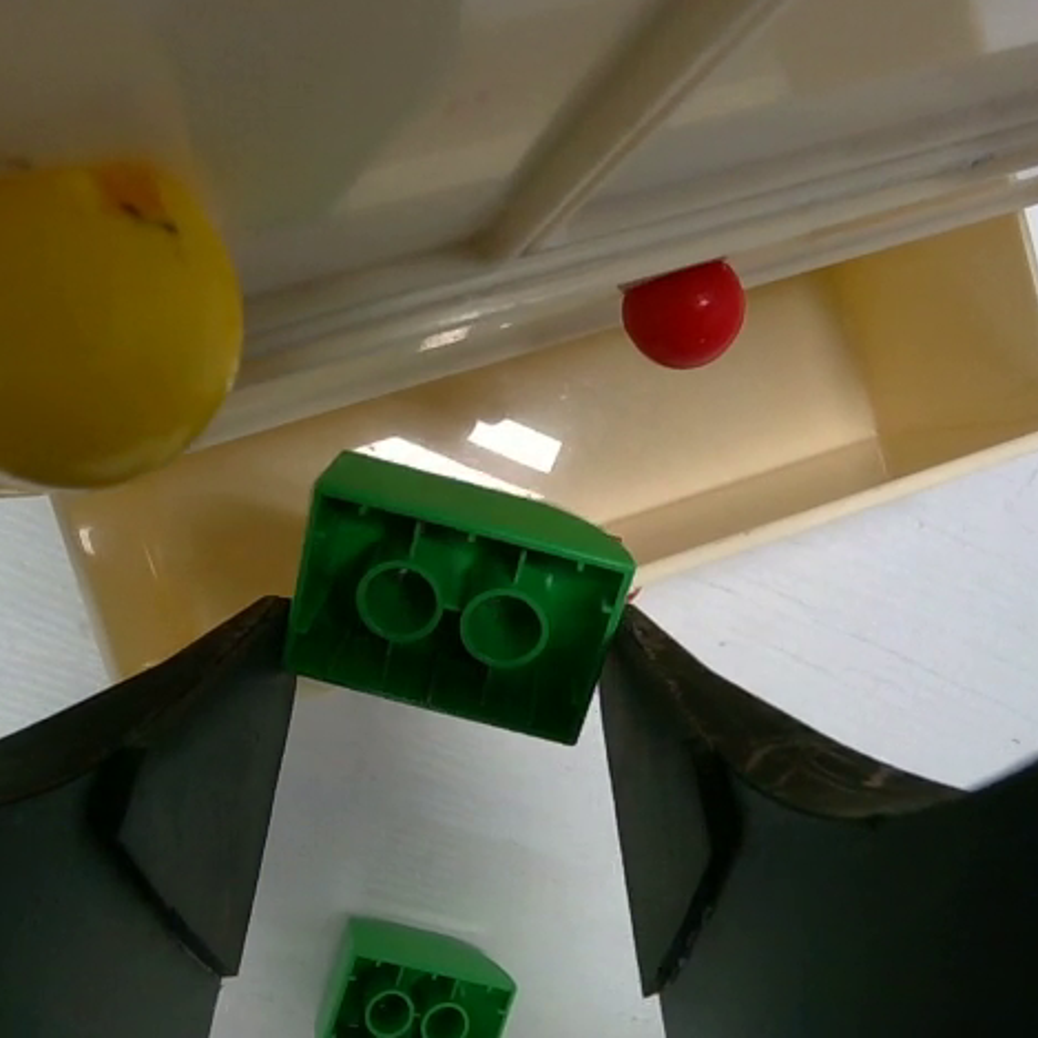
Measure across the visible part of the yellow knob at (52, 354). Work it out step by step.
Real span ≈ 1.7 cm
Edge pixels: (35, 170), (66, 488)
Span in pixels = √((66 - 35)² + (488 - 170)²) = 320 px
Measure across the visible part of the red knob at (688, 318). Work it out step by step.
Real span ≈ 1.8 cm
Edge pixels: (632, 336), (744, 301)
Span in pixels = √((744 - 632)² + (336 - 301)²) = 117 px
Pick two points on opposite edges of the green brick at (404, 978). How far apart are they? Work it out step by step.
Real span ≈ 4.9 cm
Edge pixels: (333, 978), (510, 978)
Span in pixels = 510 - 333 = 177 px
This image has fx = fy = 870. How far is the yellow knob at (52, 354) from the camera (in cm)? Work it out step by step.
Distance from the camera = focal length · real span / span in pixels = 870 · 1.7 / 320 = 4.6 cm
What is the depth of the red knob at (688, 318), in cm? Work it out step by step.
Distance from the camera = focal length · real span / span in pixels = 870 · 1.8 / 117 = 13.4 cm
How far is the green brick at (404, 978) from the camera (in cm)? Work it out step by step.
Distance from the camera = focal length · real span / span in pixels = 870 · 4.9 / 177 = 24.1 cm
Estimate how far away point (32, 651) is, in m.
0.233
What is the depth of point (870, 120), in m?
0.084
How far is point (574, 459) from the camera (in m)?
0.260
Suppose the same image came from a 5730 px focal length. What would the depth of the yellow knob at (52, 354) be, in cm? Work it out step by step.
Distance from the camera = focal length · real span / span in pixels = 5730 · 1.7 / 320 = 30.4 cm
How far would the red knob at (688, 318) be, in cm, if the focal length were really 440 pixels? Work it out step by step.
Distance from the camera = focal length · real span / span in pixels = 440 · 1.8 / 117 = 6.8 cm
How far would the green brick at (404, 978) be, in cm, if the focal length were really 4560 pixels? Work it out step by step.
Distance from the camera = focal length · real span / span in pixels = 4560 · 4.9 / 177 = 126.2 cm
